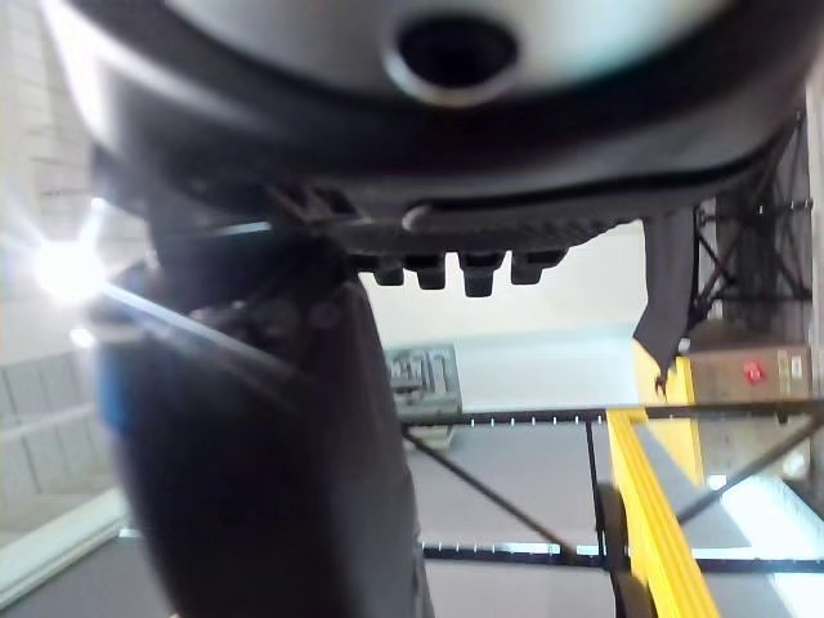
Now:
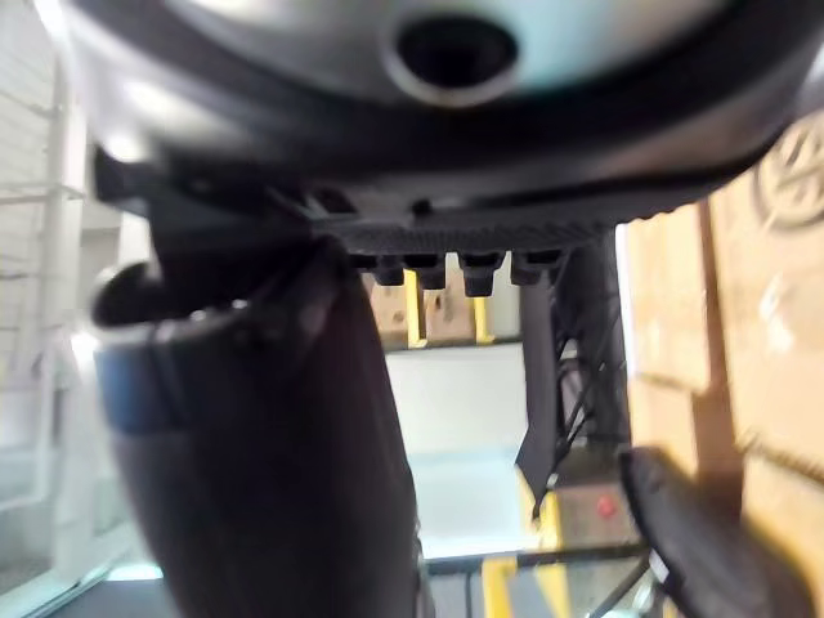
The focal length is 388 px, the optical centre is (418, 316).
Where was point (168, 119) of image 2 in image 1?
moved
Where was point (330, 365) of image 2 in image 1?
on the gripper
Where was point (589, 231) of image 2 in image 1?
on the gripper
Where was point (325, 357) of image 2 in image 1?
on the gripper
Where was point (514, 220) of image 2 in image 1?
on the gripper
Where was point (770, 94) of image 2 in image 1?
on the gripper
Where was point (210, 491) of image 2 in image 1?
on the gripper
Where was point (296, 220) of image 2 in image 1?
on the gripper
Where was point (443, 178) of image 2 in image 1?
on the gripper
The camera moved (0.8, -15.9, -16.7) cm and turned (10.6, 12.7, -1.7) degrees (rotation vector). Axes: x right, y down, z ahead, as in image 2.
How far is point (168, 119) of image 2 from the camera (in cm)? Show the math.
Match in image 1: it moved, so can't triangulate
Depth by eye ≈ 4.9 cm
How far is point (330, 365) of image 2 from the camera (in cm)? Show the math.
Match in image 1: it moves with the camera, so can't triangulate
Depth by eye ≈ 6.5 cm
